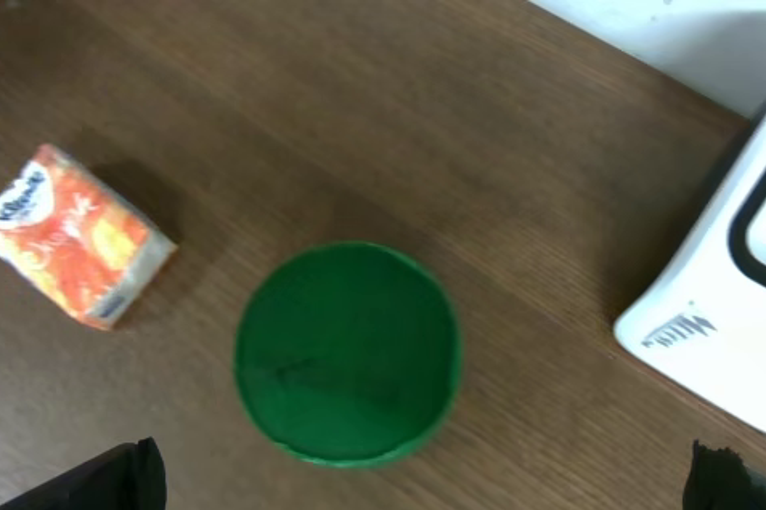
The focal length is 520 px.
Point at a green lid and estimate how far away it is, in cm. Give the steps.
Position in the image: (346, 358)
Edges: (236, 354), (460, 354)
Size in pixels = 460 - 236 = 224 px
Physical size: about 6.4 cm
Depth = focal length * physical size / size in pixels = 520 * 6.4 / 224 = 14.9 cm
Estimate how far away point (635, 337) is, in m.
0.213
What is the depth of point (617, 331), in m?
0.220
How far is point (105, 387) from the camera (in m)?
0.231
